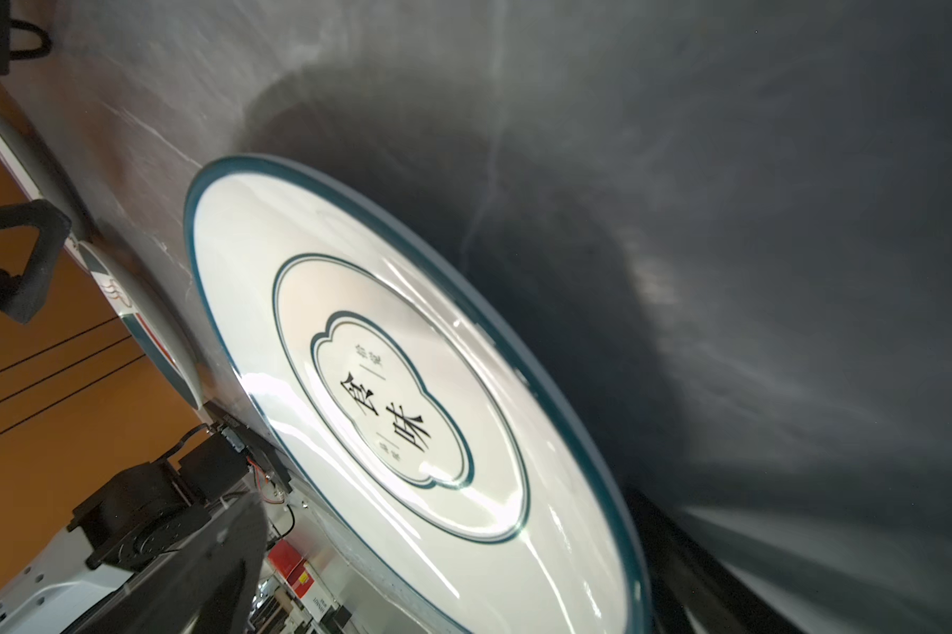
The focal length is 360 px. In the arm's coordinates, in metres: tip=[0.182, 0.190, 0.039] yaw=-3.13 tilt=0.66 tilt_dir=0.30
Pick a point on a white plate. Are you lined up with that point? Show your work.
White plate: at (409, 403)
Where the gripper would land if lowered straight down: (483, 456)
Error right in the picture ~ -0.031 m
Error up in the picture ~ -0.003 m
Picture right, in the arm's axes = (cos(yaw), sin(yaw)) = (cos(-3.13), sin(-3.13)) = (-1.000, -0.012)
Picture up, in the arm's axes = (-sin(yaw), cos(yaw)) = (0.012, -1.000)
Move = error right * picture right + error up * picture up = -0.031 * (-1.000, -0.012) + (-0.003) * (0.012, -1.000) = (0.031, 0.003) m
New position = tip + move = (0.182, 0.190) + (0.031, 0.003) = (0.213, 0.193) m
Length of the move = sqrt(0.031**2 + 0.003**2) = 0.031 m
Lined up (within 0.02 m)? 0.031 >= 0.02, so no
